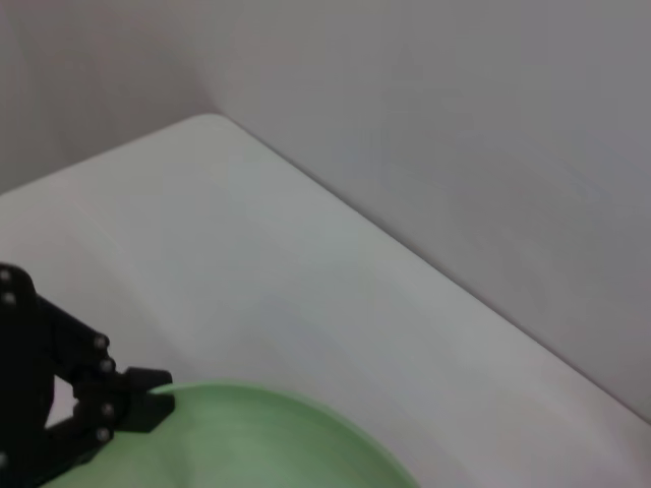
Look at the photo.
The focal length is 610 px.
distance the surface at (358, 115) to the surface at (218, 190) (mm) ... 179
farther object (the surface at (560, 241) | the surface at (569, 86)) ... surface at (560, 241)
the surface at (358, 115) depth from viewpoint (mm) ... 538
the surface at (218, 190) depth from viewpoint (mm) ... 633
